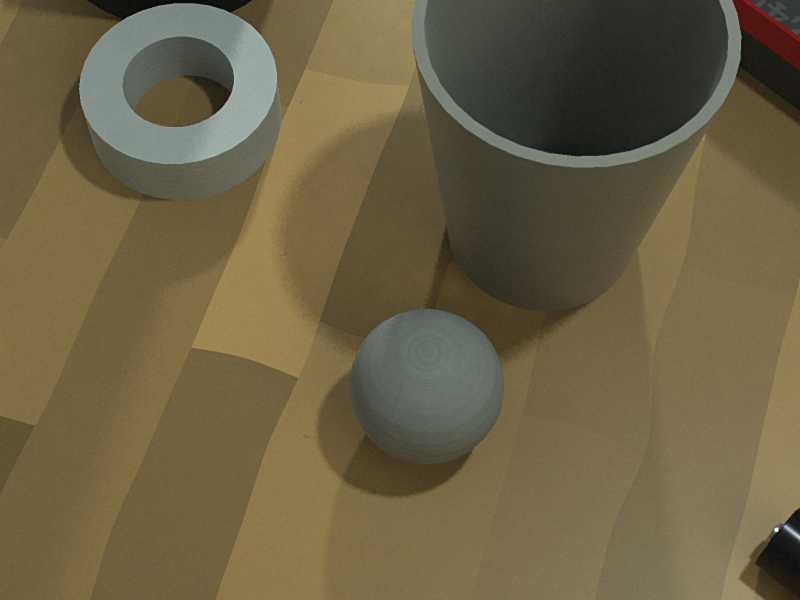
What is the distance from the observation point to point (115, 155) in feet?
1.39

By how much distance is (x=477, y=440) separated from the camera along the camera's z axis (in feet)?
1.24

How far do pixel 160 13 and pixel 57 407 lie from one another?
4.80 inches

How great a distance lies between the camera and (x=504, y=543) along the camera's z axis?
38.7 cm

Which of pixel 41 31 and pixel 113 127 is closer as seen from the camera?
pixel 113 127

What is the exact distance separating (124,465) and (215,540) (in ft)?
0.11

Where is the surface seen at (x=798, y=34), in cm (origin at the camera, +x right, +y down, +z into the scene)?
(11.4, -7.6, 43.0)

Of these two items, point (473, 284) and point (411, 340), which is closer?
point (411, 340)

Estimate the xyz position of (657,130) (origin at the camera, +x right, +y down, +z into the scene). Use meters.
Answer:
(0.069, -0.045, 0.400)

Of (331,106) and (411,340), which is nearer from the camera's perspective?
(411,340)

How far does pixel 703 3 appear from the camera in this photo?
14.28 inches

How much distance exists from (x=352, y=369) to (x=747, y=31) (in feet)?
0.53

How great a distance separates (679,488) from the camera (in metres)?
0.40

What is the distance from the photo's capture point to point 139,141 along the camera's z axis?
42.2 centimetres

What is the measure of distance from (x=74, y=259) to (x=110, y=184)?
26 millimetres

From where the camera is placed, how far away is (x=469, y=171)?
1.171 feet

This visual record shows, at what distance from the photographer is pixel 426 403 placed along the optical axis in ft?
1.20
